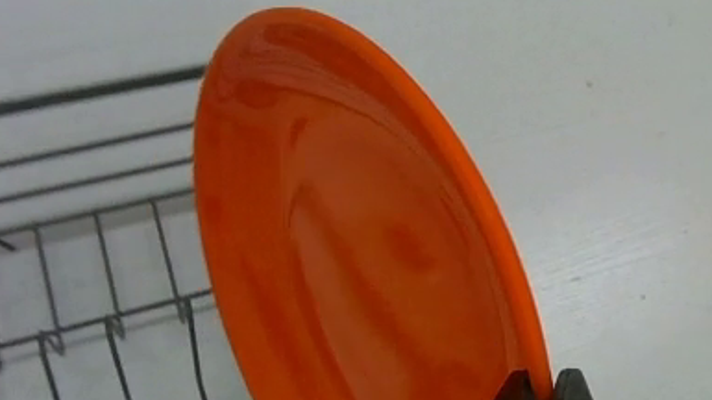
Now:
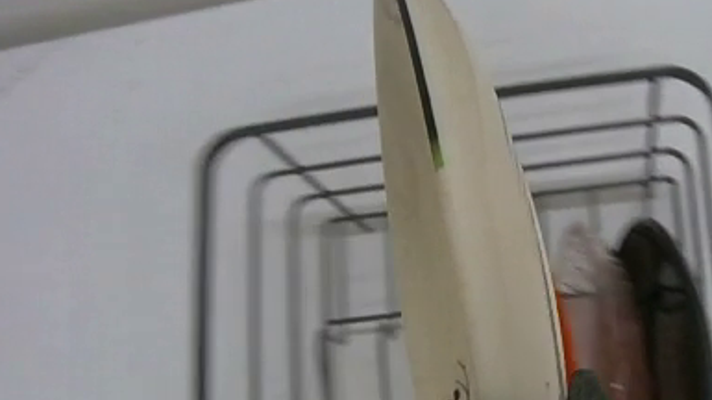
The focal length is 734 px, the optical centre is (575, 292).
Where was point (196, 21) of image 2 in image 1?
out of view
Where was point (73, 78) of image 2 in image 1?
out of view
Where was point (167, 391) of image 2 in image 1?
out of view
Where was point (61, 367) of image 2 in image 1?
out of view
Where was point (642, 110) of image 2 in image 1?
hidden
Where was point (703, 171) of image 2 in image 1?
hidden
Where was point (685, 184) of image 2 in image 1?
hidden
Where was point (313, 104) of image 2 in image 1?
out of view
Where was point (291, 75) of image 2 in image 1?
out of view
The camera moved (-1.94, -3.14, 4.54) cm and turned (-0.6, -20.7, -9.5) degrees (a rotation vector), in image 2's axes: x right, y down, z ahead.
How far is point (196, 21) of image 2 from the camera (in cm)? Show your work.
Same point in image 1: out of view, so can't triangulate
Depth by eye ≈ 50.0 cm
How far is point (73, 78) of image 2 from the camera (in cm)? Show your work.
Same point in image 1: out of view, so can't triangulate
Depth by eye ≈ 50.2 cm
